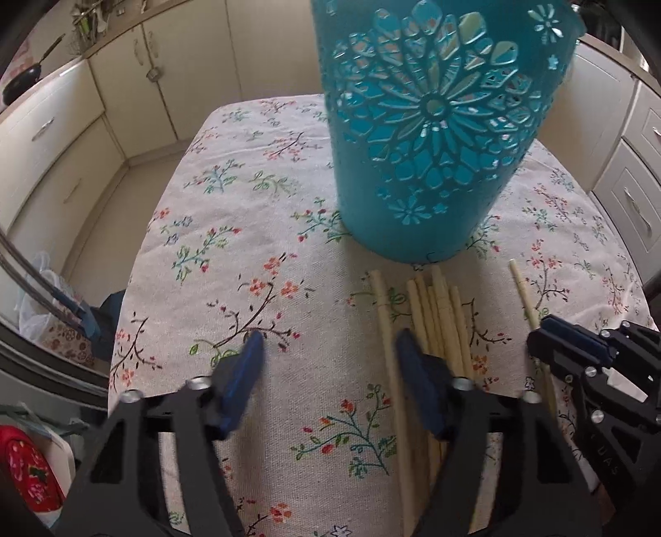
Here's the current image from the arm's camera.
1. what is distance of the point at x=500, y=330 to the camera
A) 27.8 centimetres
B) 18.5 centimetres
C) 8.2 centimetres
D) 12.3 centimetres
D
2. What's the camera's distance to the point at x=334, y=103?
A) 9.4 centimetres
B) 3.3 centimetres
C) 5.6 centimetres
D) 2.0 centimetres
A
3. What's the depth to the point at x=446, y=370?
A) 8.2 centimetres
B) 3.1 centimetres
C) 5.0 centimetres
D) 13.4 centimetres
A
